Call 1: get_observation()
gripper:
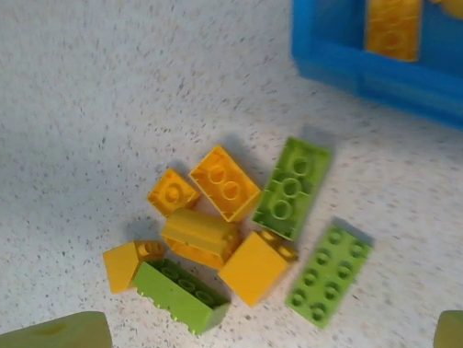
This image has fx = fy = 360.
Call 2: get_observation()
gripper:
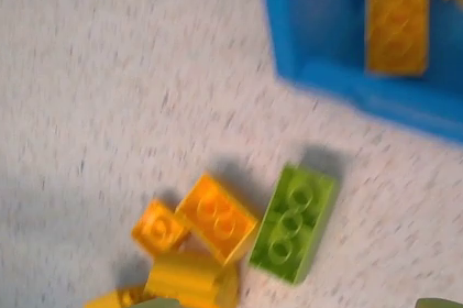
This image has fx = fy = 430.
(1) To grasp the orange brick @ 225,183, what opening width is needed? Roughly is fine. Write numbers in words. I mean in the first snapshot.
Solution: thirty-one millimetres
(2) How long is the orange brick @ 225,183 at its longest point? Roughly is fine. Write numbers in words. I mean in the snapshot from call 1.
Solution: fifty-one millimetres
